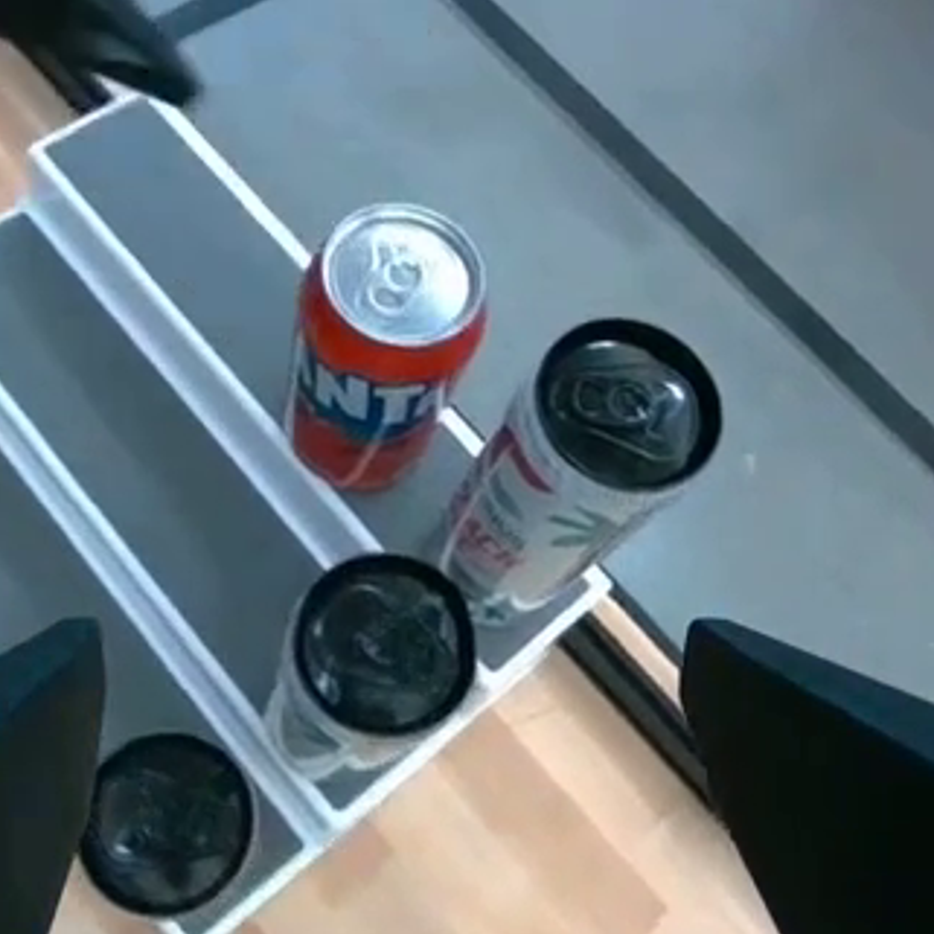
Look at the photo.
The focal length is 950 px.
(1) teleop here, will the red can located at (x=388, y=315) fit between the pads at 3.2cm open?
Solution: no
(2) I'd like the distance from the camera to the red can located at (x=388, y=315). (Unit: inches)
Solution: roughly 12.0in
